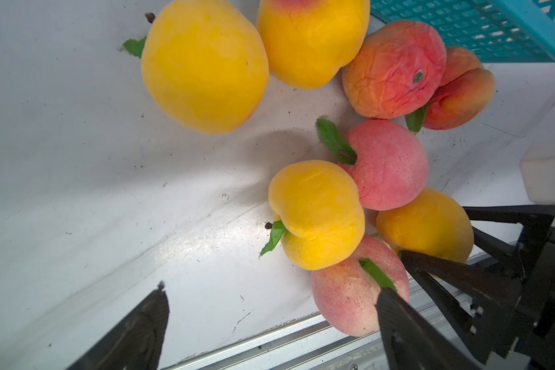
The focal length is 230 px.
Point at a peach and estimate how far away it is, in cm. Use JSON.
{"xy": [391, 77], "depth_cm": 15.8}
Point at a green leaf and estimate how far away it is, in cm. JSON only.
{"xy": [331, 138], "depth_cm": 20.9}
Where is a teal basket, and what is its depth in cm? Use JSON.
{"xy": [514, 21], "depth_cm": 13.4}
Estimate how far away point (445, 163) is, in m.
0.272
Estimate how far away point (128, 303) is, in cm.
18.9
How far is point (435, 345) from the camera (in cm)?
6.3
